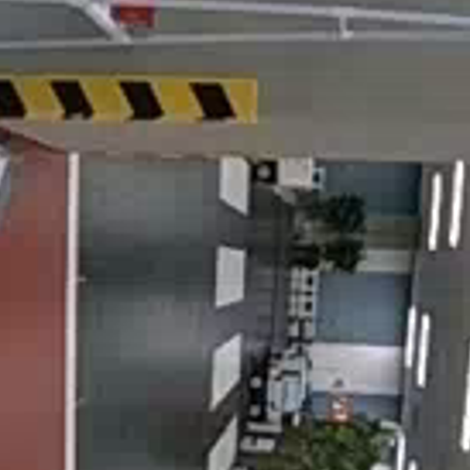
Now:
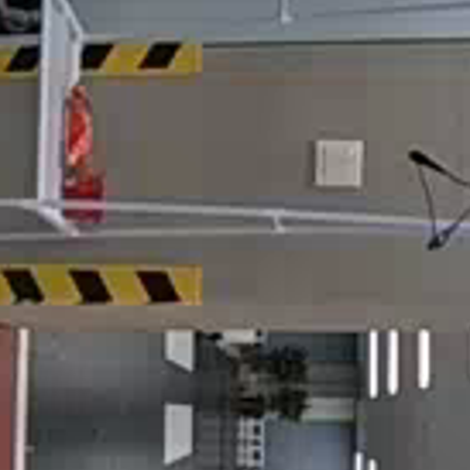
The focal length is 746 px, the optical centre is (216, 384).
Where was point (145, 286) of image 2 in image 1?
[199, 100]
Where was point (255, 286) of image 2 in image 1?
[316, 101]
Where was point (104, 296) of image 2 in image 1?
[156, 111]
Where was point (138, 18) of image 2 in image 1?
out of view
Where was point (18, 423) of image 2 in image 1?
[70, 254]
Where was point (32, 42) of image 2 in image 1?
out of view
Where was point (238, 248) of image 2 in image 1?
[299, 58]
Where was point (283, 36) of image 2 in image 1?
out of view
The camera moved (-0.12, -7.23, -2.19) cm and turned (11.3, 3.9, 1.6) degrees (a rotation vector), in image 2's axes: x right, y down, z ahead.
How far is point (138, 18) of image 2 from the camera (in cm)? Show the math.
In image 1: out of view, so can't triangulate
Depth: about 203.3 cm
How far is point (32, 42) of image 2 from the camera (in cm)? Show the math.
In image 1: out of view, so can't triangulate
Depth: about 204.8 cm
